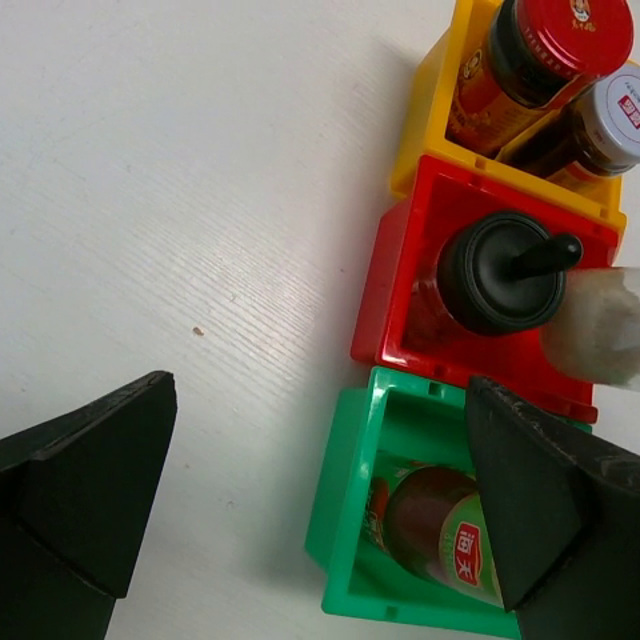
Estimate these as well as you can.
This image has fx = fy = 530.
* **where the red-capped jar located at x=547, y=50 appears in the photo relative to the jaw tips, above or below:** above
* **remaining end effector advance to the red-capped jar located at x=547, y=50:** 17.7cm
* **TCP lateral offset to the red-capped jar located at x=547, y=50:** 10.5cm to the right
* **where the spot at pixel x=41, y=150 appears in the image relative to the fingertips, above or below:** above
